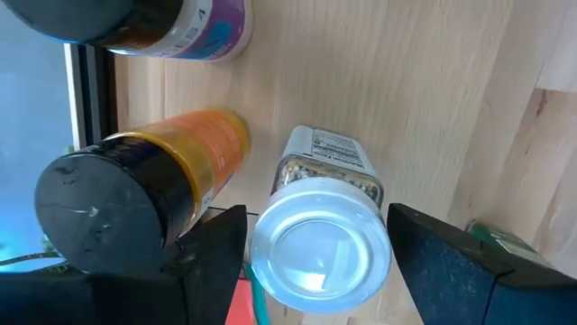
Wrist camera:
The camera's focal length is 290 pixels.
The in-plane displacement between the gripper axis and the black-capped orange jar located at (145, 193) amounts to 54 millimeters to the left and 17 millimeters up.
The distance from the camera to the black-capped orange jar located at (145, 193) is 88 millimeters.
